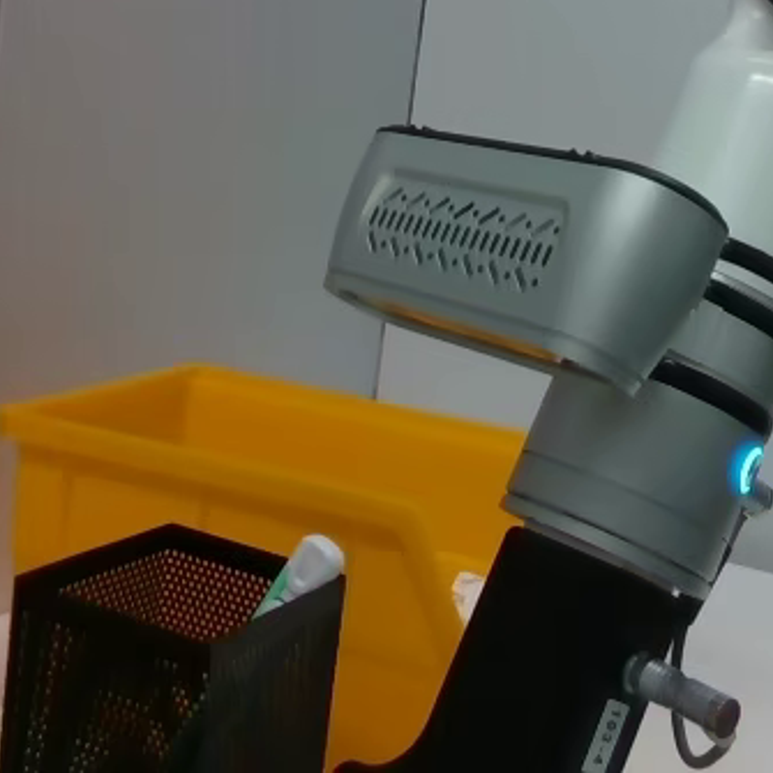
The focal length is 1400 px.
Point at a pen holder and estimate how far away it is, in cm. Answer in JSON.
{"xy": [144, 663], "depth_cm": 39.1}
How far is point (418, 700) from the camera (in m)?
0.503
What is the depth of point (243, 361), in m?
0.825
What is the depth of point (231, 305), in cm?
80.2
